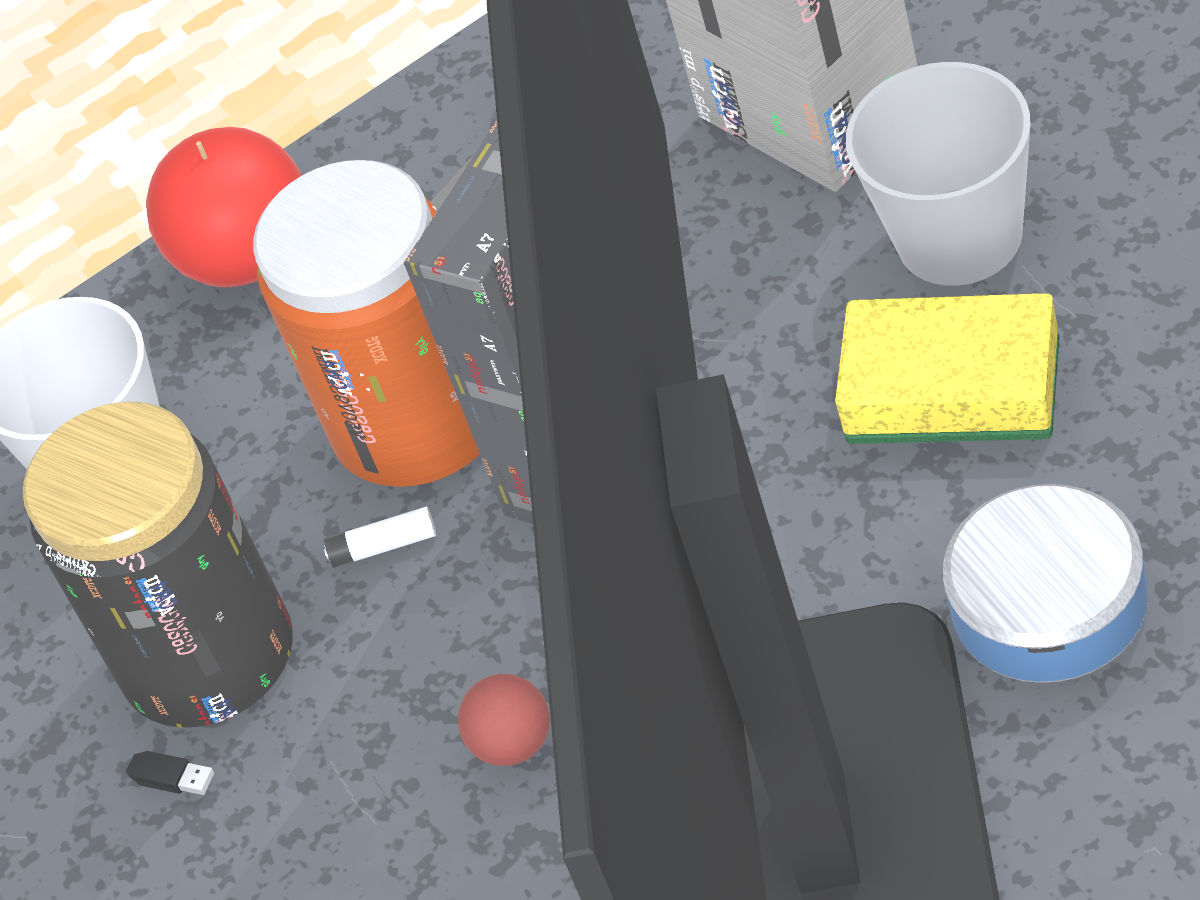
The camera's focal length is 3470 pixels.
Range to the cup seen at x=944, y=153? Report lengths in meters. Return JSON. -> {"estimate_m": 1.6}
What's the range from the camera to the ball seen at x=503, y=720? Report lengths in meters. Return JSON. -> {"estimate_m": 1.5}
In this photo, does the battery seen at x=379, y=537 lie less than 0.7 m from the point the shot was taken from? Return JSON. -> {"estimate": false}
between the surface at x=164, y=149 and the sponge seen at x=948, y=369 which is further from camera
Return JSON. -> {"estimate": "surface at x=164, y=149"}
Estimate the camera's range to the surface at x=831, y=664. Report lengths in meters. Return JSON. -> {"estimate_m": 1.5}
Give me the direct distance from the ball seen at x=503, y=720 to the cup seen at x=944, y=153. Report lengths in meters. Return JSON. -> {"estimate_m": 0.4}
